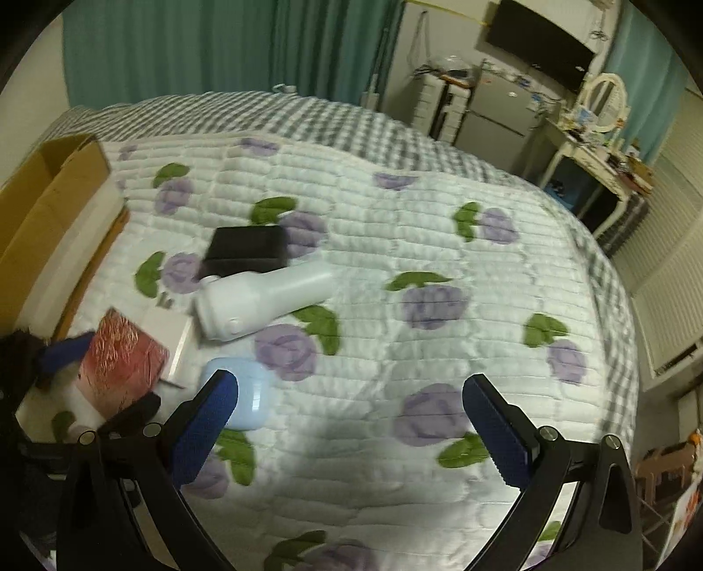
Query: Give the depth of the black box located at [248, 252] relative to the camera. Answer in mm. Reply in plain English.
Result: The distance between the lens and the black box located at [248, 252] is 192 millimeters.
Query: If you stretched a string from the smooth white bottle located at [263, 302] straight to the black box located at [248, 252], how long would it be in mm? Reply in plain English.
Result: Straight-line distance, the smooth white bottle located at [263, 302] to the black box located at [248, 252]: 47 millimeters.
Query: Tell me the distance from the viewpoint to the quilted bed located at [395, 245]. Answer in mm. Reply in plain English.
Result: The photo places the quilted bed located at [395, 245] at a depth of 235 millimeters.
Query: If I drew a straight line from the quilted bed located at [395, 245] to the spot at pixel [228, 247], how long would it be in mm? Reply in plain English.
Result: The direct distance between the quilted bed located at [395, 245] and the spot at pixel [228, 247] works out to 141 millimeters.
